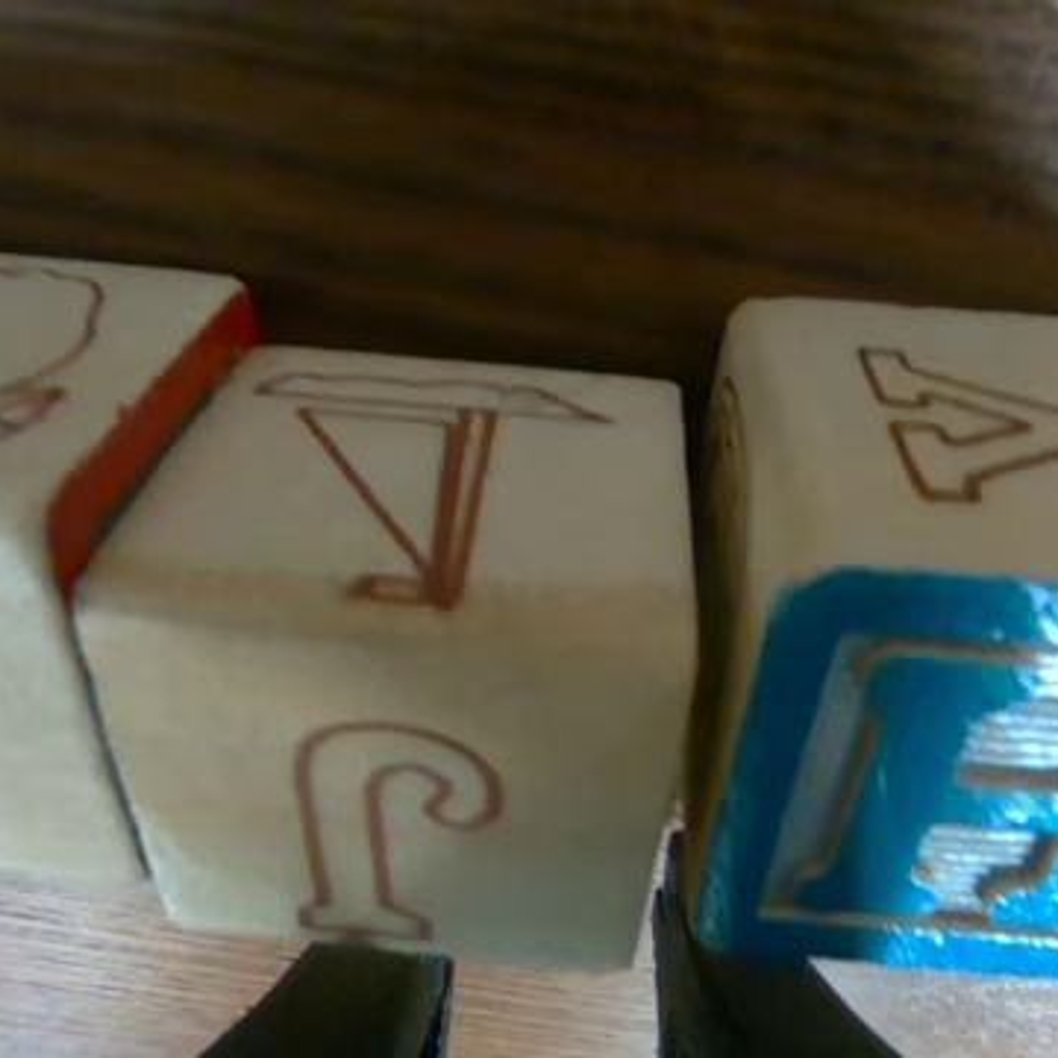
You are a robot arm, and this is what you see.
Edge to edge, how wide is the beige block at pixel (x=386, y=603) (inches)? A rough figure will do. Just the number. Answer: 1
